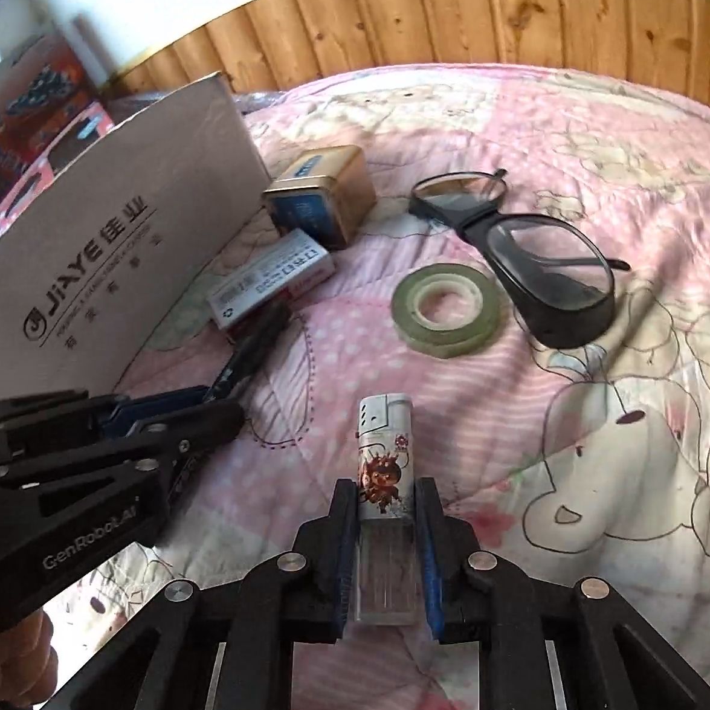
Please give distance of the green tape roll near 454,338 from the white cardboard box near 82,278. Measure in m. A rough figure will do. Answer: Approximately 0.21 m.
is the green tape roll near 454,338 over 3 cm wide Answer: Yes.
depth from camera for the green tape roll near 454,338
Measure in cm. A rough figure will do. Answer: That's 15 cm.
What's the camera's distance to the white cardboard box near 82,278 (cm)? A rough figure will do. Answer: The white cardboard box near 82,278 sits about 15 cm away.
